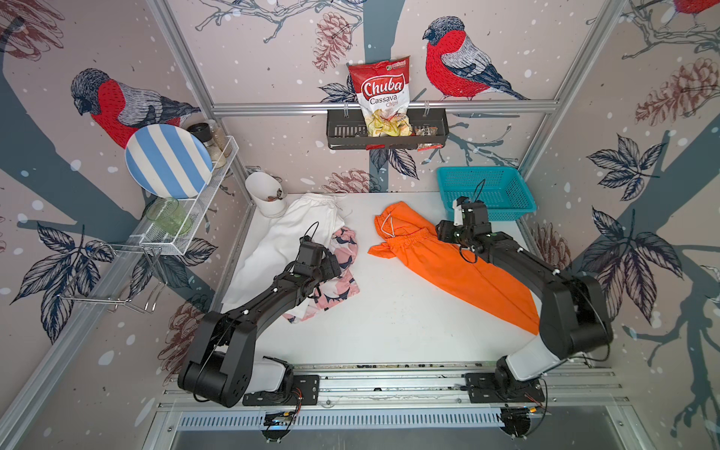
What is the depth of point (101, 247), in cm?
59.1
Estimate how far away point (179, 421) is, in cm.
71.4
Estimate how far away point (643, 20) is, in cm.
66.9
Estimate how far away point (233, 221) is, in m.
1.178
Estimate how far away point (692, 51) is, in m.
0.569
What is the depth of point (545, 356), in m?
0.526
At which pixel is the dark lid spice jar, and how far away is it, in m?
(204, 131), 0.804 m
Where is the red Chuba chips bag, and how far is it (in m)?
(381, 88), 0.810 m
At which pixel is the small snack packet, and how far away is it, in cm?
(420, 131), 92.4 cm
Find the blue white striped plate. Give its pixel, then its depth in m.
(168, 161), 0.737 m
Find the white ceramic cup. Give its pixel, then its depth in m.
(264, 189), 1.116 m
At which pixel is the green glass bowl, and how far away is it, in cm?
(167, 213), 70.4 cm
